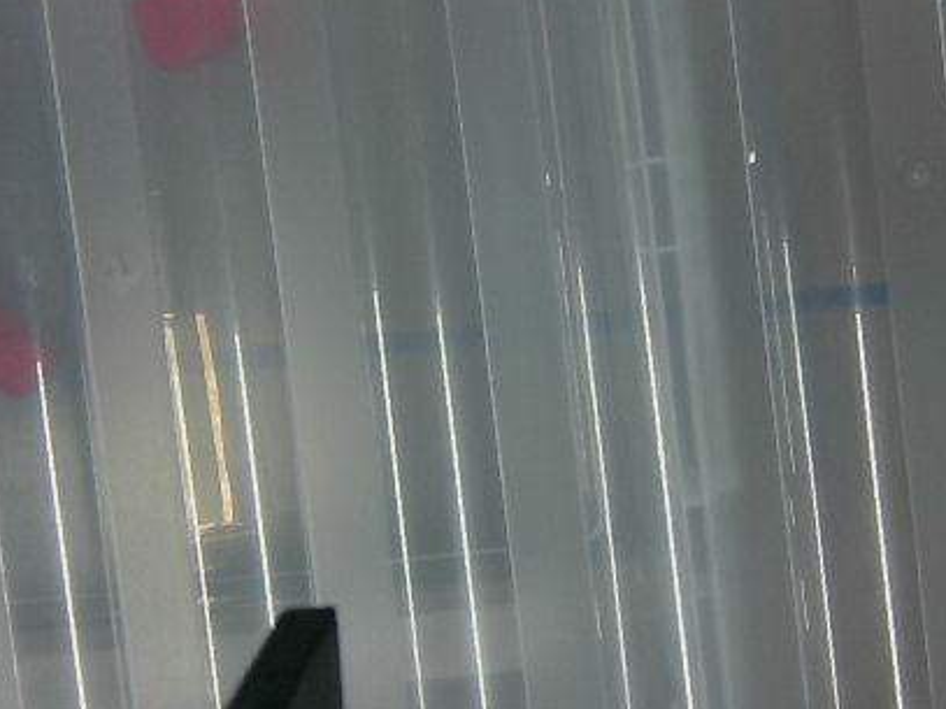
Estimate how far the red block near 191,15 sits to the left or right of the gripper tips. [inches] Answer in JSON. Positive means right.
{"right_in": -7.7}

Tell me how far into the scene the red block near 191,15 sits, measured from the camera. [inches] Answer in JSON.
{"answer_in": 19.9}

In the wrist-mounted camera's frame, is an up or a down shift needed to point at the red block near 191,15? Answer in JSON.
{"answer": "up"}

